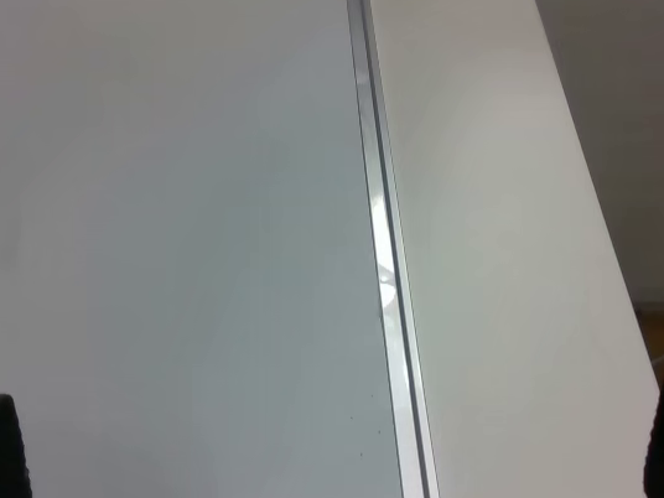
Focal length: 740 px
How far does the white table near (x=512, y=280) sit from pixel (x=337, y=429)? Answer in cm. Reply in plain English. Close to 13.8 cm.
Please tell me the depth of the white table near (x=512, y=280) as seen from the camera. Answer in cm. Reply in plain English. 42.4 cm.
depth from camera for pixel (x=255, y=191)
Answer in cm. Reply in plain English. Around 45.1 cm.
Report the point-to-point distance between pixel (x=563, y=373) and pixel (x=166, y=389). Answer in cm. Reply in plain English. Straight line: 20.2 cm.
Assess if pixel (x=615, y=27) is at a larger distance from the camera than pixel (x=53, y=180). Write 1 for yes and 0 for no. 1
Not the pixel distance, the real one: how far is pixel (x=255, y=191) from pixel (x=615, y=27)? Answer in cm. Reply in plain English. Somewhere around 61.6 cm.
